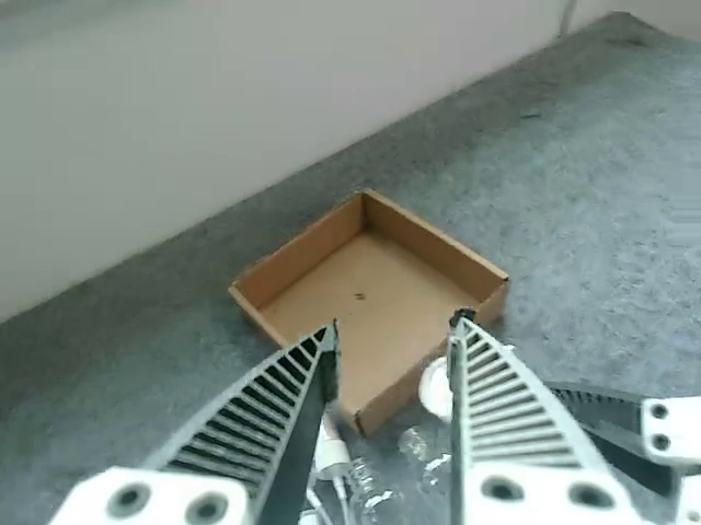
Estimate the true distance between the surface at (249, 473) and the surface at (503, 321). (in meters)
0.324 m
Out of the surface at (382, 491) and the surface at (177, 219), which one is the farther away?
The surface at (177, 219)
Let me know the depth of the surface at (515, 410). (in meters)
0.094 m
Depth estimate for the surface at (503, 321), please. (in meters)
0.381 m
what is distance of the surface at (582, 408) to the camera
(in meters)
0.180 m
